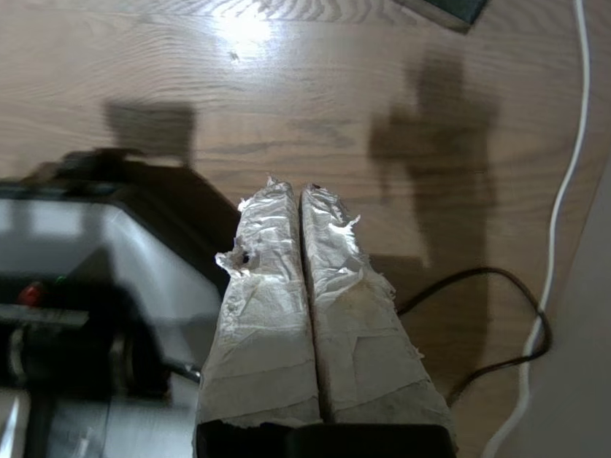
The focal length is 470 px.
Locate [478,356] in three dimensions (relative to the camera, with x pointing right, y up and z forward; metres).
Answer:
(0.311, -0.233, 0.891)

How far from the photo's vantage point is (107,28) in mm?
663

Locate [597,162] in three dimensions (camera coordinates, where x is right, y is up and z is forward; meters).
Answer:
(0.422, 0.096, 0.731)

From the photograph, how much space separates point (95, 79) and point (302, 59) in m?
0.316

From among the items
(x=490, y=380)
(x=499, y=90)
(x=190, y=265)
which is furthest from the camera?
(x=490, y=380)

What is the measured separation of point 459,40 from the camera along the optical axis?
26.20 inches

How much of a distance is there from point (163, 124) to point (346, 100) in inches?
11.01

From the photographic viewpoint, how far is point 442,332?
0.867 m

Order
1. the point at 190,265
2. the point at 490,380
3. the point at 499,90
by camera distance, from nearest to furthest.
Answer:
the point at 190,265 → the point at 499,90 → the point at 490,380

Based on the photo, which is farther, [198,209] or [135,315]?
[198,209]

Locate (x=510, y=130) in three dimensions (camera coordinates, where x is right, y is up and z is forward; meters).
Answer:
(0.293, 0.143, 0.712)

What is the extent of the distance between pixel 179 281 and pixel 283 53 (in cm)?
36.3

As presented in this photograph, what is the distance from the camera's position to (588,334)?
745mm

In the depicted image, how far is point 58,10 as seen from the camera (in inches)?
25.73

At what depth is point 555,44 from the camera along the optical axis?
0.667 meters

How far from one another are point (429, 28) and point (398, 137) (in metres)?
0.152

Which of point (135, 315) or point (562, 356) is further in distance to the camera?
point (562, 356)

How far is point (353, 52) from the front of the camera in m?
0.673

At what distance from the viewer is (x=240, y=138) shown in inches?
28.38

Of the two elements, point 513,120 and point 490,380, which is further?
point 490,380

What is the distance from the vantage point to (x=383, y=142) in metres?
0.721

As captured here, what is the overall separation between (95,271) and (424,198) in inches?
19.53

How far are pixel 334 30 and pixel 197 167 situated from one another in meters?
0.287
